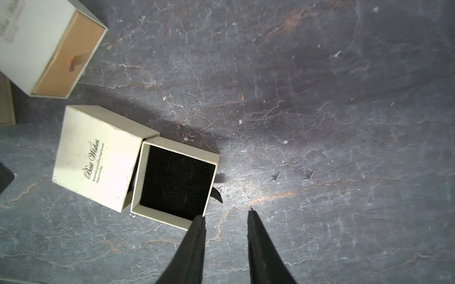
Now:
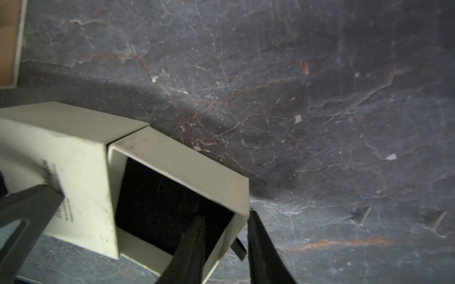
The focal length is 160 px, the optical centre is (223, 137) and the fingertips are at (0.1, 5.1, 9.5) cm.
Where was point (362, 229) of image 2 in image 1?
[279, 186]
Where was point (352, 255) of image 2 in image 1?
[277, 206]
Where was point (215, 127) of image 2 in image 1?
[197, 126]
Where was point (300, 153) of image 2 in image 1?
[243, 141]
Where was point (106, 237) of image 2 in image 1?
[119, 195]
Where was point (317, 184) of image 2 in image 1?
[252, 159]
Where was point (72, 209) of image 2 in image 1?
[101, 173]
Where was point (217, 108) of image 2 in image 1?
[199, 115]
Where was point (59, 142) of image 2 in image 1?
[114, 132]
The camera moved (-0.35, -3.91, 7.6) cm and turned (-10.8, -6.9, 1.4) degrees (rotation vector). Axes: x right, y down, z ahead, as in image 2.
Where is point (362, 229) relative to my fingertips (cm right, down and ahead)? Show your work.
Match in image 1: (279, 186)
Lens distortion: small
With the camera's turn undone = (279, 186) rotated by (10.8, 6.9, -1.4) degrees = (300, 154)
Shift in y = 154 − 229 = -75 px
Pixels from centre = 154 − 137 = 17 px
Depth = (focal length × move down − pixels from centre × move ahead) ÷ shift = (160 × (-3.91) − 17 × 7.6) ÷ (-75) = (-625.6 − 129.2) ÷ (-75) = -754.8 ÷ (-75) = 10.1 cm
Right of the camera ≈ 8.8 cm
Down from the camera ≈ 5.5 cm
From the fingertips = (right, down, depth) − fingertips = (8.8, 5.5, 10.1) − (0.1, 5.1, 9.5) = (8.7, 0.4, 0.6) cm
Between the fingers? no
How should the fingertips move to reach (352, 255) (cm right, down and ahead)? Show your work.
Match in image 1: (277, 206)
Lens distortion: small
With the camera's turn undone = (277, 206) rotated by (10.8, 6.9, -1.4) degrees = (297, 173)
Shift in y = 173 − 255 = -82 px
Pixels from centre = 173 − 137 = 36 px
Depth = (focal length × move down − pixels from centre × move ahead) ÷ shift = (160 × (-3.91) − 36 × 7.6) ÷ (-82) = (-625.6 − 273.6) ÷ (-82) = -899.2 ÷ (-82) = 11.0 cm
Right of the camera ≈ 8.9 cm
Down from the camera ≈ 7.6 cm
From the fingertips = (right, down, depth) − fingertips = (8.9, 7.6, 11.0) − (0.1, 5.1, 9.5) = (8.8, 2.5, 1.5) cm
Between the fingers? no
